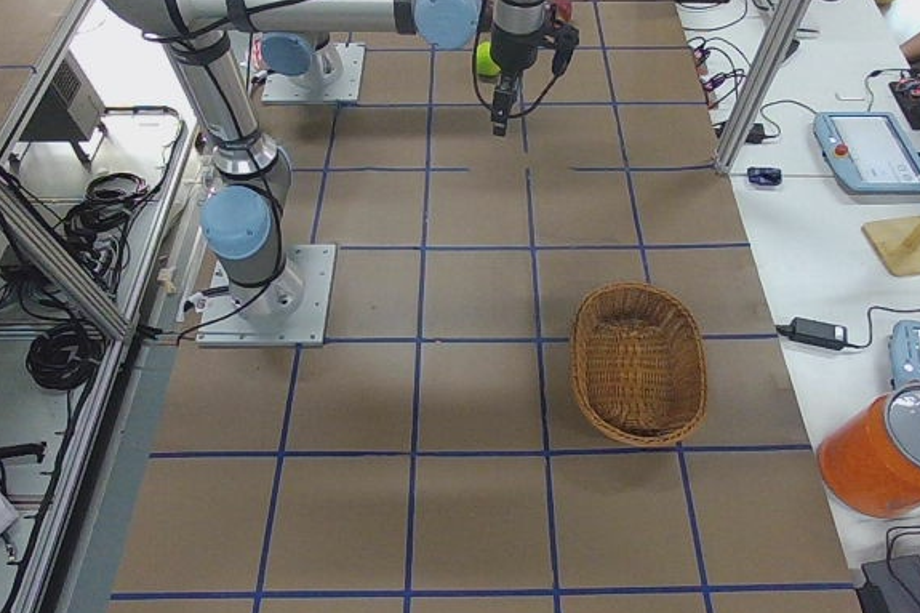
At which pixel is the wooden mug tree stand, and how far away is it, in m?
(909, 247), 1.367 m
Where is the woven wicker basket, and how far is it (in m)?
(648, 336), 1.162 m
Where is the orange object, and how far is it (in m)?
(908, 448), 0.919 m
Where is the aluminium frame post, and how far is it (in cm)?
(781, 32), 110.8 cm
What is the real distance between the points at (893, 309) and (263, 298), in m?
1.342
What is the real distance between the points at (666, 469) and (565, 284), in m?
0.439
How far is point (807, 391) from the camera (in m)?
1.211
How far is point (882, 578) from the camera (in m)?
0.960
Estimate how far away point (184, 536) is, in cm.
99.4
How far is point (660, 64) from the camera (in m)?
1.627
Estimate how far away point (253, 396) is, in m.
1.123
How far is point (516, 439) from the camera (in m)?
1.077
